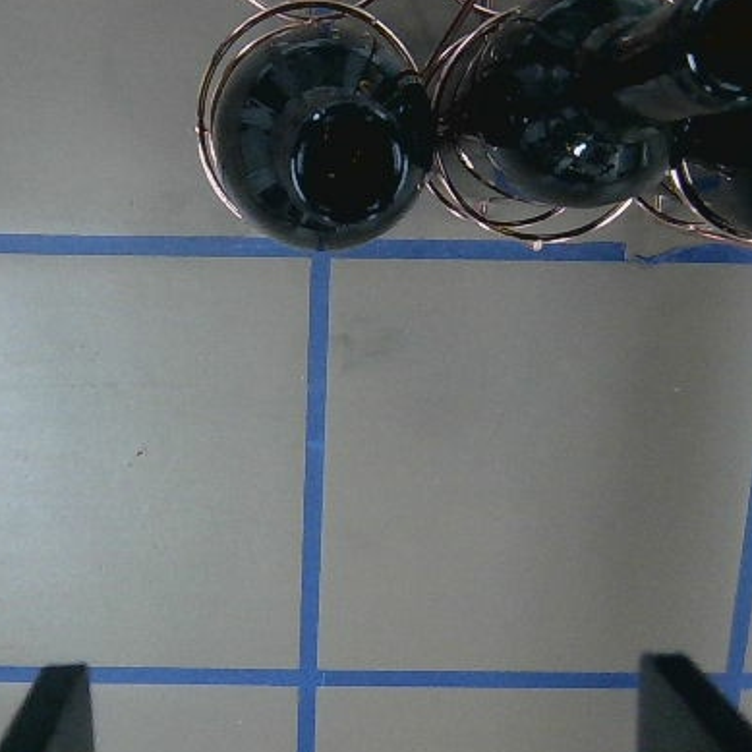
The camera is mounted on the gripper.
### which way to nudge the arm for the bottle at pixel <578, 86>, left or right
right

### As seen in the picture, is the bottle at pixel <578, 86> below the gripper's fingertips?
no

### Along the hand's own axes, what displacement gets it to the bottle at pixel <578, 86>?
right: 0.070 m; up: 0.125 m; forward: 0.109 m

